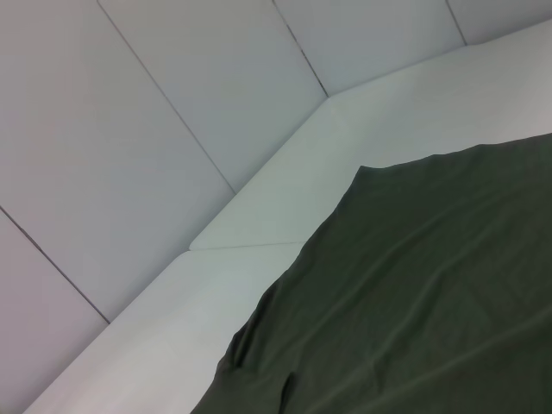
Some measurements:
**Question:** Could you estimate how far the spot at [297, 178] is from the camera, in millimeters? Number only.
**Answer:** 1014

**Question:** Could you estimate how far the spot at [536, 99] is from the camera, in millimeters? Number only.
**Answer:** 718

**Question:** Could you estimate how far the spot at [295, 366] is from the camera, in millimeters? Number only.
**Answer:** 547

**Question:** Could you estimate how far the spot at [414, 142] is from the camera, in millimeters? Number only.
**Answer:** 837

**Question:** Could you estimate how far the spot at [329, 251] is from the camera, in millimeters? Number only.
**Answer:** 701

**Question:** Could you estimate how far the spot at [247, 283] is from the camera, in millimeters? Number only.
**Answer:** 775

